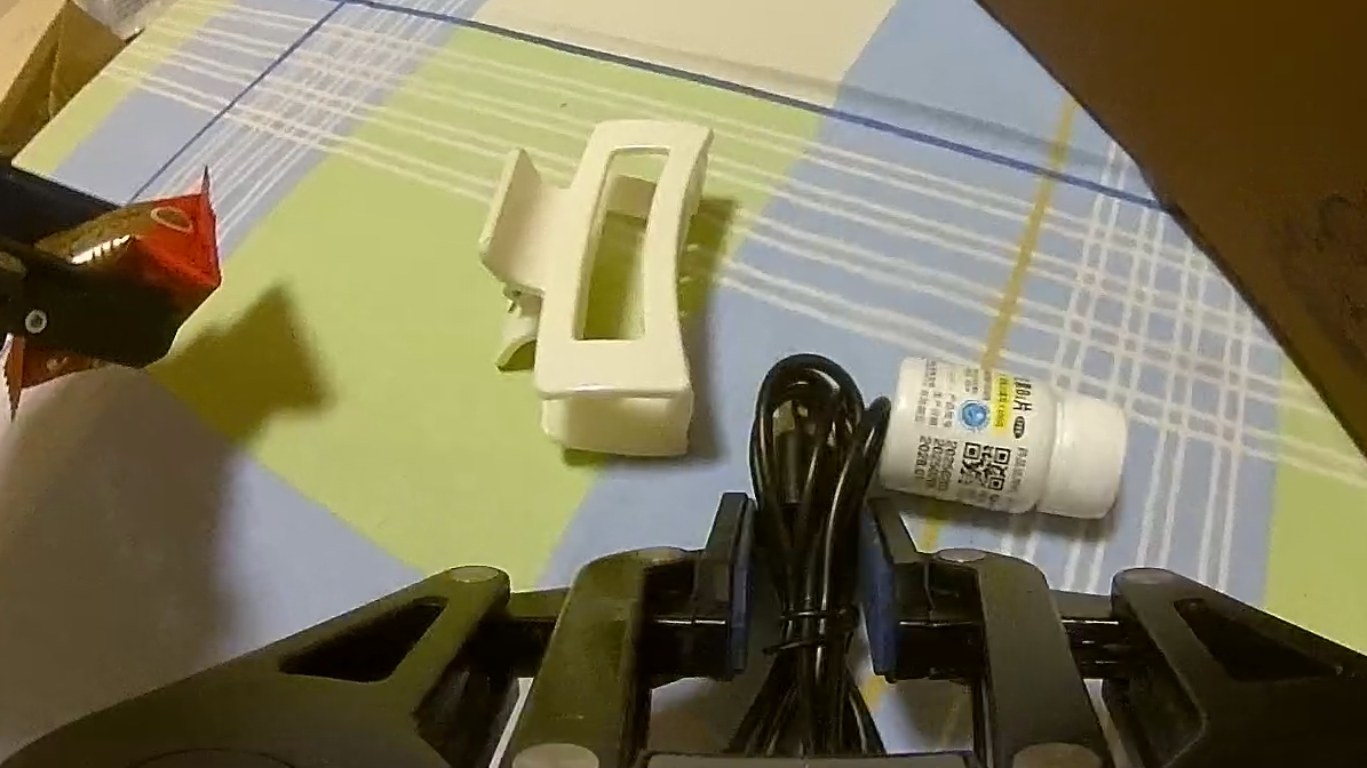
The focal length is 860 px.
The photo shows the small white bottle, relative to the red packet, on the right.
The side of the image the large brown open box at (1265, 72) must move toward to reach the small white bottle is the left.
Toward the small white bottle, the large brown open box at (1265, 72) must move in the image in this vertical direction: down.
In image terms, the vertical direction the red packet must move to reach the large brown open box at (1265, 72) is up.
